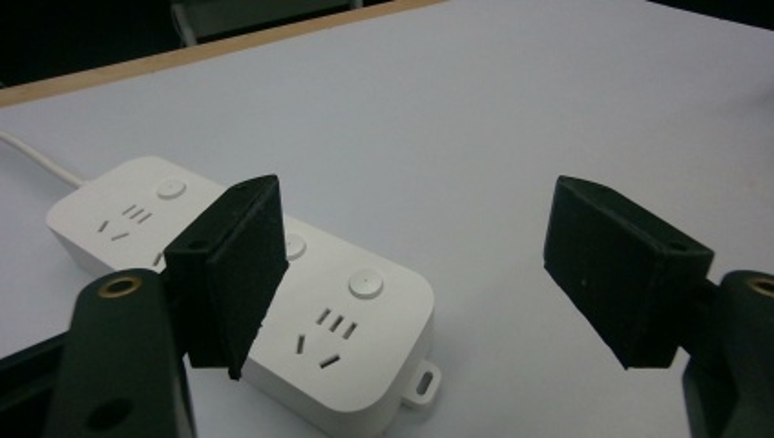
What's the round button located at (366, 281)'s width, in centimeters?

1.3

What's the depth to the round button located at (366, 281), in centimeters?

17.1

